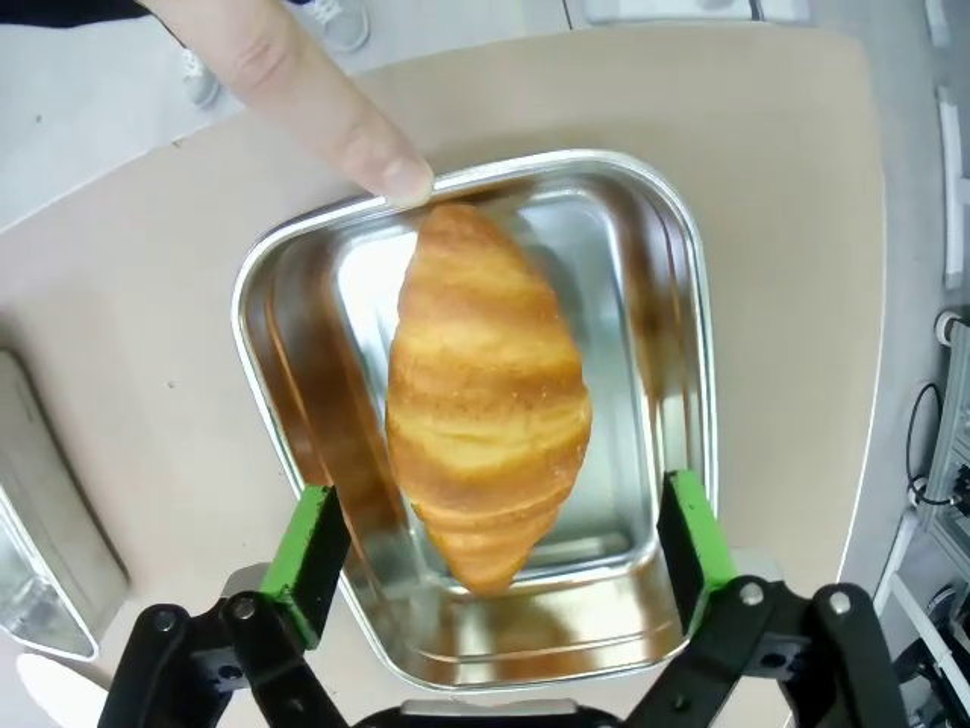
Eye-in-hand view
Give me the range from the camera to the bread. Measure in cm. 15.4 cm
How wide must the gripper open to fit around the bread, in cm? 6.2 cm
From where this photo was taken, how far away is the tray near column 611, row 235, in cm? 18.1 cm
